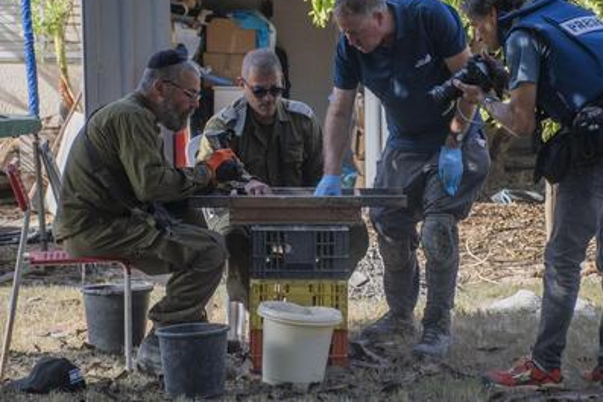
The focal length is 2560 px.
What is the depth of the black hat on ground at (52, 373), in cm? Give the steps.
Opposite edges: (9, 385), (84, 379)
Real size ≈ 33.3 cm
Apparent size = √((84 − 9)² + (385 − 379)²) = 75 px
Distance = focal length × real size / apparent size = 2560 × 33.3 / 75 = 1136.6 cm
